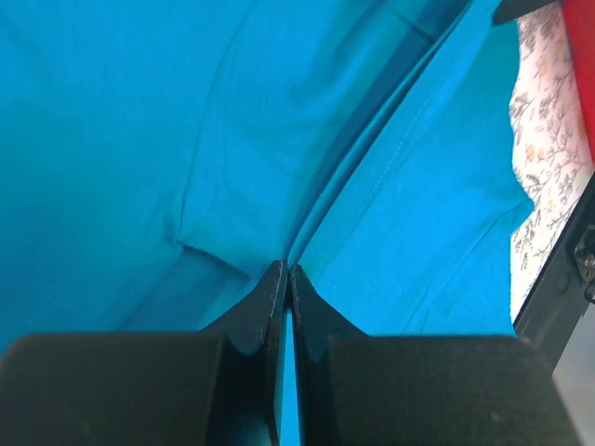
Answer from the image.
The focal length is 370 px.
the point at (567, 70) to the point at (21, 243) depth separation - 19.1 cm
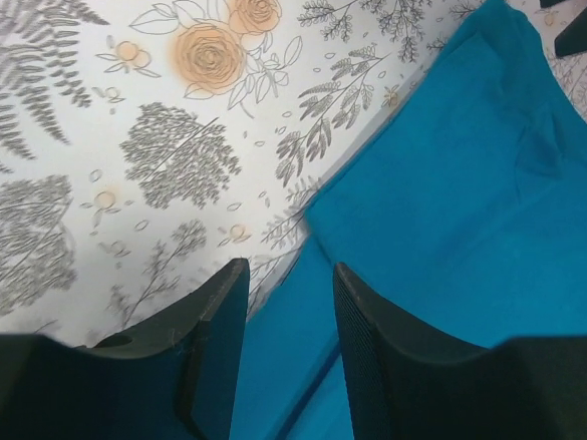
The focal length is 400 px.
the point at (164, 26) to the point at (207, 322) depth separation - 13.0 cm
